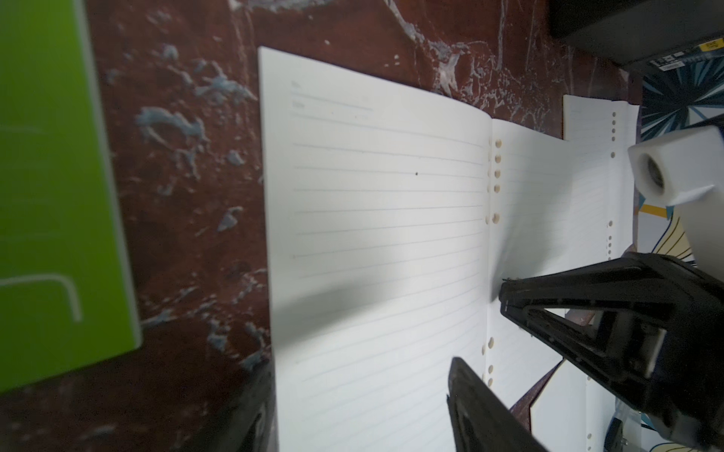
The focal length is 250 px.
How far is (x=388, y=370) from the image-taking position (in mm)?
133

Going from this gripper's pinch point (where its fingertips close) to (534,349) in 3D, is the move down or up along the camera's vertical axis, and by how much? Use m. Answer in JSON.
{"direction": "down", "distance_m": 0.058}

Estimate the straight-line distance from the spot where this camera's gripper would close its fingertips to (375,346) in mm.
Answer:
33

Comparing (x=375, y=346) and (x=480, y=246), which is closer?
(x=375, y=346)

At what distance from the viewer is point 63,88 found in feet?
0.200

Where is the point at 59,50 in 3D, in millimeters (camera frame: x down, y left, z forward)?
(-40, 73, 61)

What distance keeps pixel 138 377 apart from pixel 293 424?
0.194ft

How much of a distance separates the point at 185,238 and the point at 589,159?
0.384 meters

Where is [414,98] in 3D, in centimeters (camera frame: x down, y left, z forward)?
(-6.1, -2.8, 13.1)

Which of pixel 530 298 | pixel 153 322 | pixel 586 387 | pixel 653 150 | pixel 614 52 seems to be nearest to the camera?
pixel 153 322

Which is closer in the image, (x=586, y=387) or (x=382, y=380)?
(x=382, y=380)

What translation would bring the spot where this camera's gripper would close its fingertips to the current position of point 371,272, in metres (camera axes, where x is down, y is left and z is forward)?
(-0.029, -0.005, 0.028)

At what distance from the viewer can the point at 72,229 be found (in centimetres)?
6.3

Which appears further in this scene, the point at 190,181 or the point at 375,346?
the point at 375,346

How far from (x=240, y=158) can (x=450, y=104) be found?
120 millimetres

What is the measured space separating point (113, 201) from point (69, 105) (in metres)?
0.023

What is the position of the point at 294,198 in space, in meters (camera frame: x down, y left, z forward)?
(-0.010, 0.026, 0.099)

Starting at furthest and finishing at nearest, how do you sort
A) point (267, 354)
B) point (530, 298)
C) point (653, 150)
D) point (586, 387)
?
point (586, 387) → point (530, 298) → point (653, 150) → point (267, 354)

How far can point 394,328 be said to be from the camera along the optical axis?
0.438ft

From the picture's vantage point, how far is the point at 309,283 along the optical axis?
0.105m

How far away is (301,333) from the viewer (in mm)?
104

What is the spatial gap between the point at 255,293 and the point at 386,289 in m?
0.063

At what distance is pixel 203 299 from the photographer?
0.274 ft

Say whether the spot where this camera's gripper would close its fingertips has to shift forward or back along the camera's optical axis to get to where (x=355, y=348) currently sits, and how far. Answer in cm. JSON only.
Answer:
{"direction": "forward", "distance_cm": 2.4}

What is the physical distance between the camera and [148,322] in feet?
0.249

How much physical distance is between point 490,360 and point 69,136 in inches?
9.58

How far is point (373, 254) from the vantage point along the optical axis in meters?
0.122
